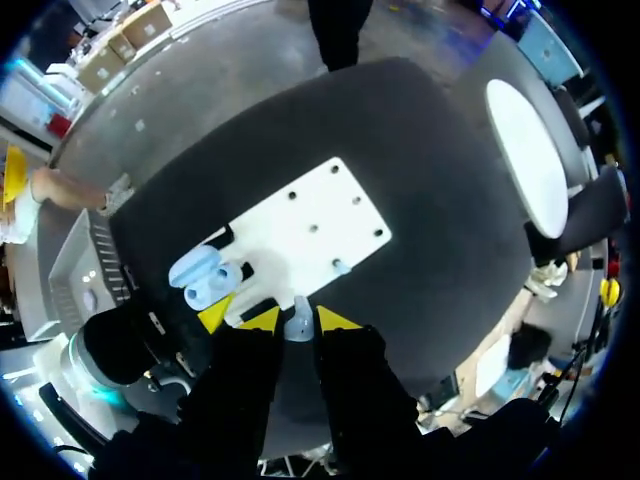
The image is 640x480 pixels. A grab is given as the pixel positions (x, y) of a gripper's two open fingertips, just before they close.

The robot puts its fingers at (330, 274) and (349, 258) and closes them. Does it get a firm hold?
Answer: Yes

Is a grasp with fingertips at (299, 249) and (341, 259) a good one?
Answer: No

